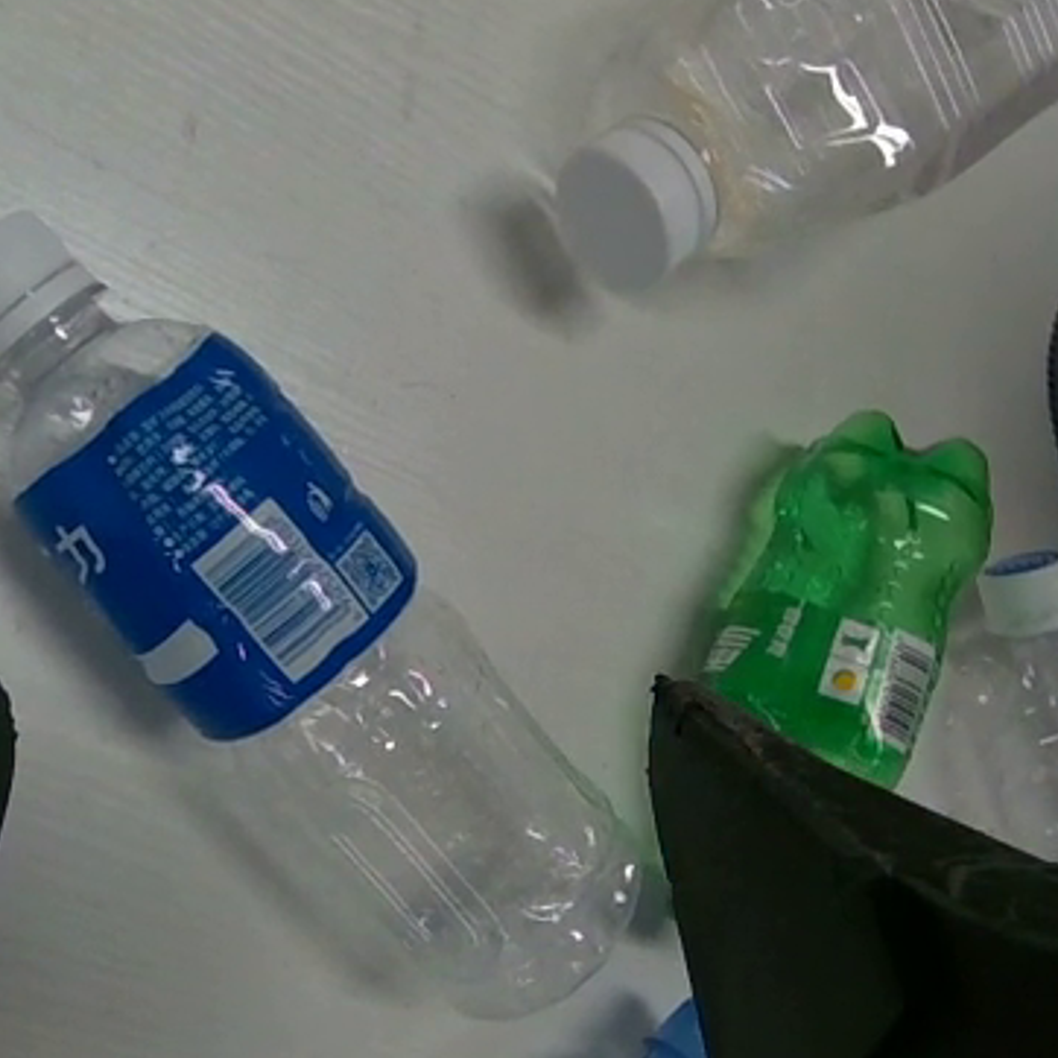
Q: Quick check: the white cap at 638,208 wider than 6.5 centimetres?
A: no
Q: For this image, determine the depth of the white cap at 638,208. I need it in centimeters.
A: approx. 28.5 centimetres
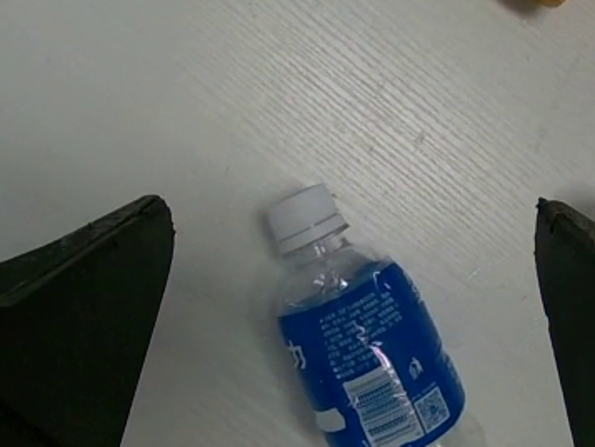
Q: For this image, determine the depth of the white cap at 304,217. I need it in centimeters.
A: approx. 27.7 centimetres
